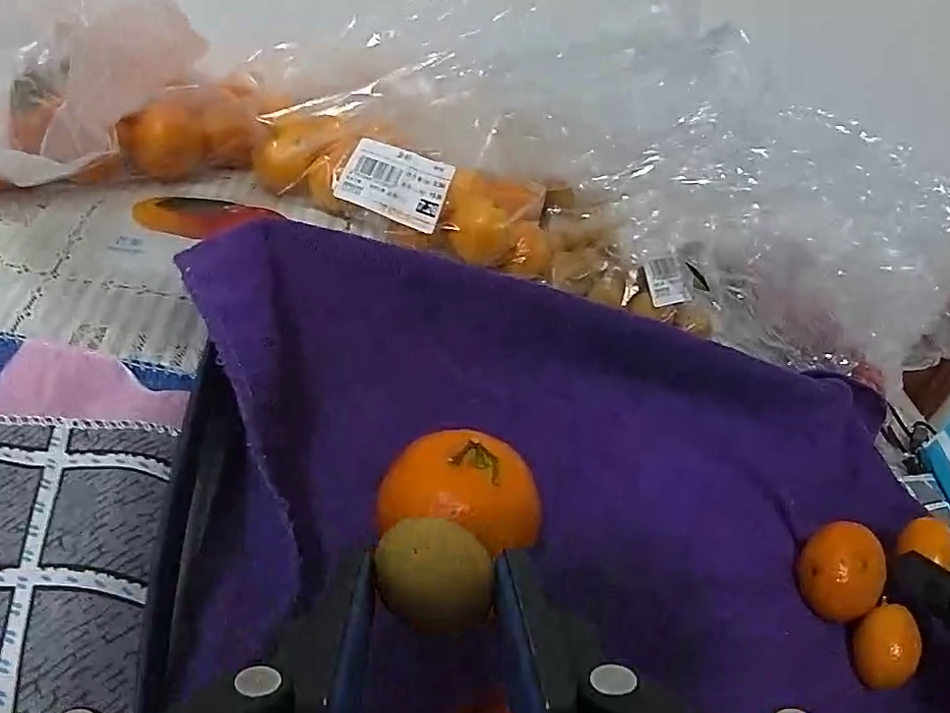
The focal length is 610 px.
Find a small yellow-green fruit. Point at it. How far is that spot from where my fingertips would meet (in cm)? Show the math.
Where the fingertips would meet: pixel (430, 570), depth ≈ 13.1 cm
Small yellow-green fruit: pixel (433, 572), depth ≈ 11.1 cm
Ahead = object depth - fingertip depth = 11.1 - 13.1 = -2.0 cm
Right of the fingertips ≈ 0.0 cm
Down from the fingertips ≈ -0.5 cm
Total distance = √(ahead² + right² + down²) = √((-2.0)² + 0.0² + (-0.5)²) = 2.1 cm
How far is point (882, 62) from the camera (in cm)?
32.7
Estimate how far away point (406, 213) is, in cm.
28.9
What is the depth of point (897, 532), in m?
0.237
